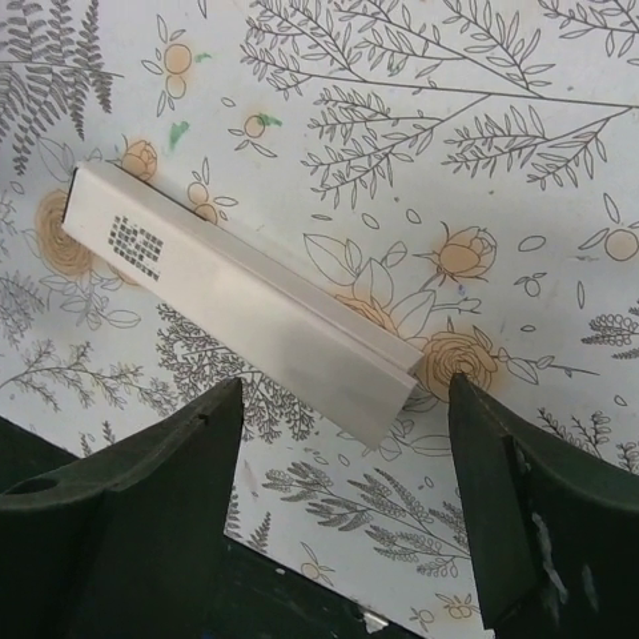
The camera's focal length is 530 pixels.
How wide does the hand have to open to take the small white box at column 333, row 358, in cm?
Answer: 3
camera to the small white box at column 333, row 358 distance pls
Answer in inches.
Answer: 7
